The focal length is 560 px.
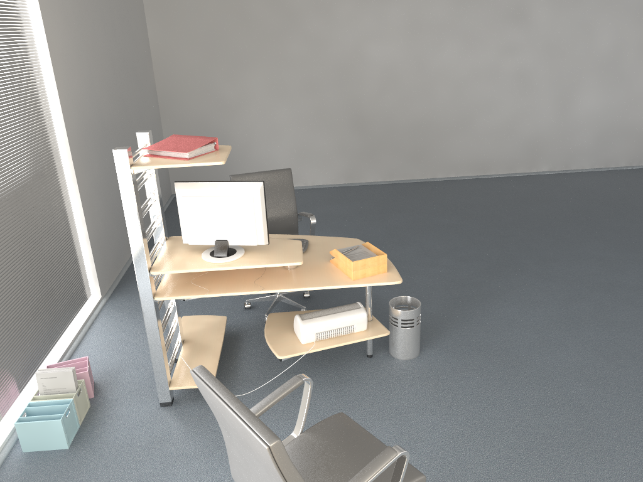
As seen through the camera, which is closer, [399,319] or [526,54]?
[399,319]

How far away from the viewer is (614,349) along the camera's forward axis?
3689 mm

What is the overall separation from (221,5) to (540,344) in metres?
5.36

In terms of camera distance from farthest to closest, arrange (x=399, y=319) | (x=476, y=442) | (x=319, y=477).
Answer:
(x=399, y=319), (x=476, y=442), (x=319, y=477)

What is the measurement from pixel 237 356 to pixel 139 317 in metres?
1.07

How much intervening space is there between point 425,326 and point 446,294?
545 mm

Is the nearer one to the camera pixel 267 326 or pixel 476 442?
pixel 476 442

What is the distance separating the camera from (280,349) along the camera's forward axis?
3.37m

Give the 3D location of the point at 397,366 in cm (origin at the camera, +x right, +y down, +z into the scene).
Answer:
(49, 82, 362)

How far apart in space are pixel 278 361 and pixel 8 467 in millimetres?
1627

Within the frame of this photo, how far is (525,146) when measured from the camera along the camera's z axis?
7.61 m

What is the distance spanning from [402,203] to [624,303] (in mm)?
3015

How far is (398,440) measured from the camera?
2992 millimetres

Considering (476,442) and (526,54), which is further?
(526,54)

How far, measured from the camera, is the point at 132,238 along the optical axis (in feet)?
9.68

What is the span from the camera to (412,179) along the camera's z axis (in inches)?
303

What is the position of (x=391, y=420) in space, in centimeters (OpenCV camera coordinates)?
(40, 101, 315)

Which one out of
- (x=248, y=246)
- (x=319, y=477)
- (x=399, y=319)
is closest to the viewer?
(x=319, y=477)

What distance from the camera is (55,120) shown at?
4127 mm

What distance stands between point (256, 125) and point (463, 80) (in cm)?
275

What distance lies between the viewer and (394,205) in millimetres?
6749

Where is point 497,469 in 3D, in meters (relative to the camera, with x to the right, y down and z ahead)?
(0.87, 1.14, 2.77)

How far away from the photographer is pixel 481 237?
5651 mm
